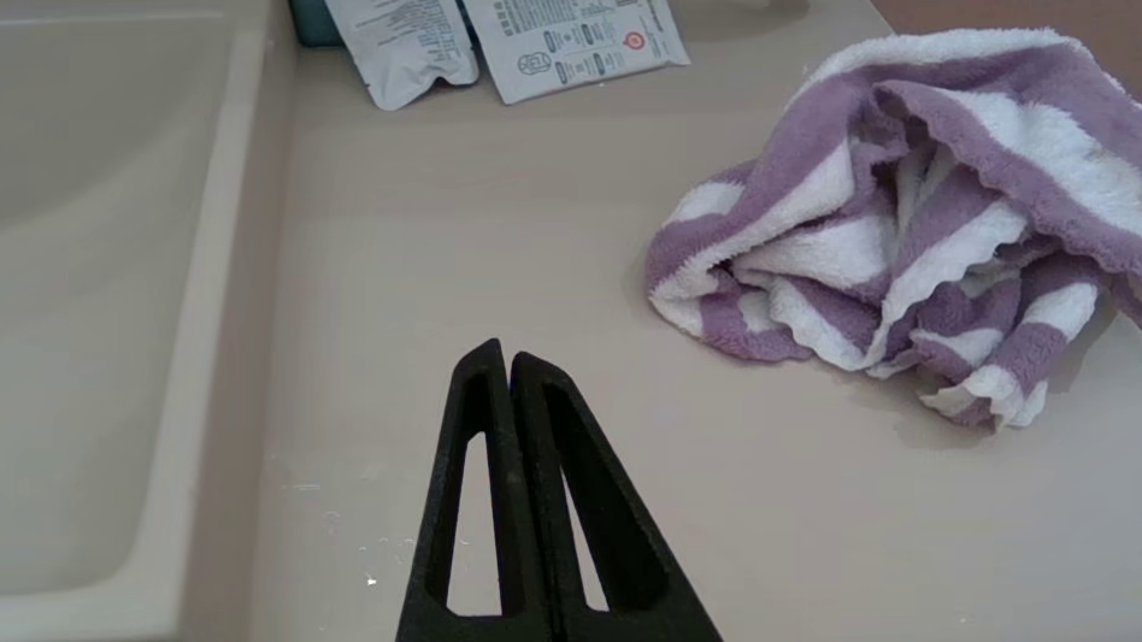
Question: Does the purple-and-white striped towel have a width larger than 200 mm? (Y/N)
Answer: N

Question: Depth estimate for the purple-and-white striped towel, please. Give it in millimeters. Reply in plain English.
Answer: The camera is separated from the purple-and-white striped towel by 292 mm.

